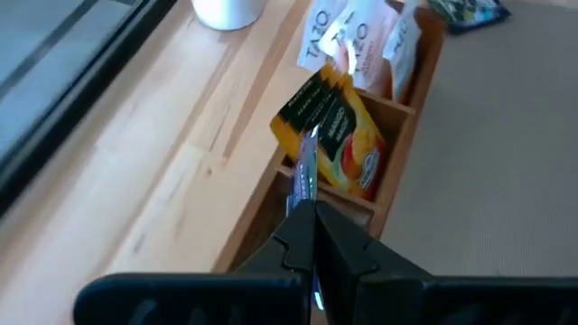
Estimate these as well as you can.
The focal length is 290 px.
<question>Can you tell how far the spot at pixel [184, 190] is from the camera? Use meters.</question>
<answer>It's roughly 0.229 m from the lens.</answer>
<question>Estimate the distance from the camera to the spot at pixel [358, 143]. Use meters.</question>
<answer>0.190 m, roughly.</answer>
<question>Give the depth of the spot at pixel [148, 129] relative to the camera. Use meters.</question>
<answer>The depth is 0.254 m.</answer>
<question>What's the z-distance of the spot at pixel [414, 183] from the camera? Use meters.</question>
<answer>It's about 0.230 m away.</answer>
